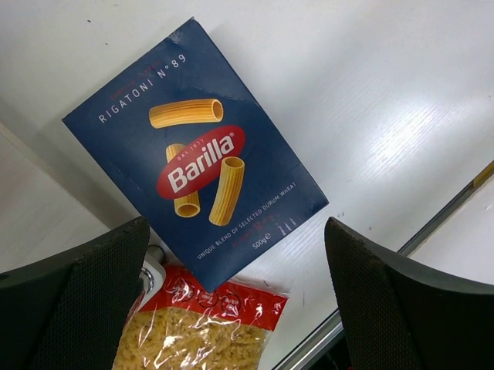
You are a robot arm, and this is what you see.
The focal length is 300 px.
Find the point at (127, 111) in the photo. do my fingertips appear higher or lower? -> lower
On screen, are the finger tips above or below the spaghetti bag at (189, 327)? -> above
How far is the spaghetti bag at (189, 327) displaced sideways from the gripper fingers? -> left by 5.5 cm
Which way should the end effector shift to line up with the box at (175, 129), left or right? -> left
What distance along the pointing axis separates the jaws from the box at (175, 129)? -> 11.4 cm
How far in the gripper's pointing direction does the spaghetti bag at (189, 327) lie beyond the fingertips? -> 0.6 cm
